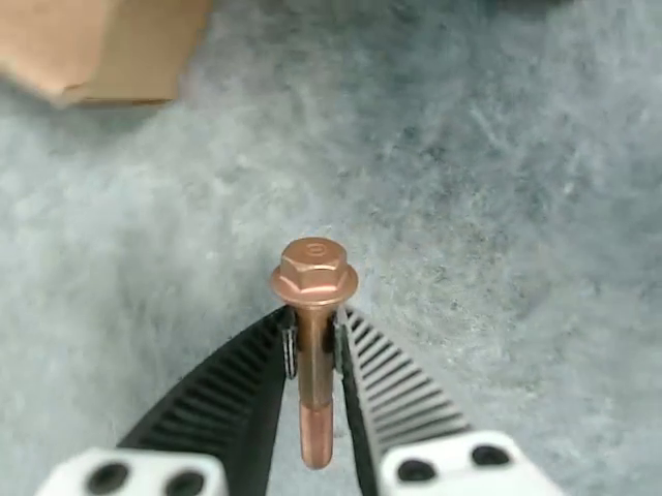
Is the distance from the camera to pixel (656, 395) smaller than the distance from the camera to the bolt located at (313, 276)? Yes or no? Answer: no
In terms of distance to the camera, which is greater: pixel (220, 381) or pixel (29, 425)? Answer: That would be pixel (29, 425).
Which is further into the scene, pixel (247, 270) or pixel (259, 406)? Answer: That would be pixel (247, 270).
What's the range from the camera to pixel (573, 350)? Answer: Its depth is about 159 mm.
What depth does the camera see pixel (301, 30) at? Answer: Estimated at 147 mm.
